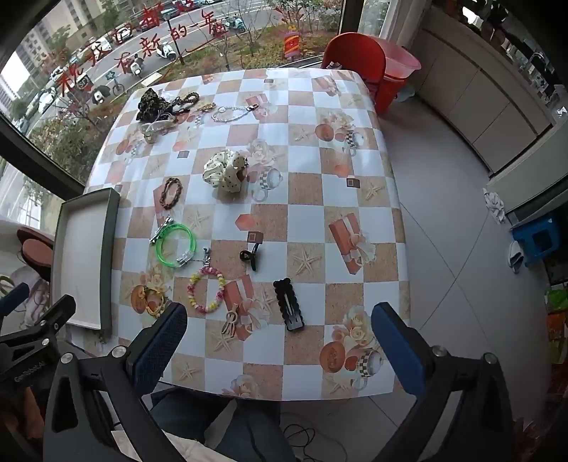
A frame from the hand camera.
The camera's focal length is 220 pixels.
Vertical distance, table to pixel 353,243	0.0 inches
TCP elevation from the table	8.3 inches
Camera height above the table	13.6 inches
